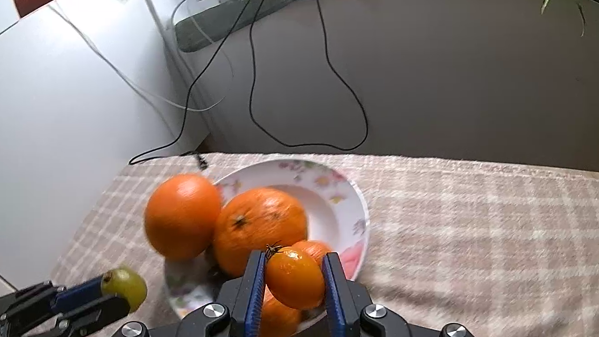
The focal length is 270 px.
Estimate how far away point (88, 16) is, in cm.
35.1
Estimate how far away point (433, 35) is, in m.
0.370
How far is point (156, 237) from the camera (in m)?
0.189
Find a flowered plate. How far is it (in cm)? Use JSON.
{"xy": [333, 194], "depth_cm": 23.1}
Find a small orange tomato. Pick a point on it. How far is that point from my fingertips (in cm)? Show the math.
Where the fingertips would meet: pixel (293, 265), depth ~ 12.9 cm
Small orange tomato: pixel (295, 278), depth ~ 10.6 cm
Forward = object depth - fingertip depth = 10.6 - 12.9 = -2.3 cm
Right of the fingertips ~ 0.1 cm
Down from the fingertips ~ -0.1 cm
Straight-line distance = sqrt(forward**2 + right**2 + down**2) = sqrt((-2.3)**2 + 0.1**2 + (-0.1)**2) = 2.3 cm
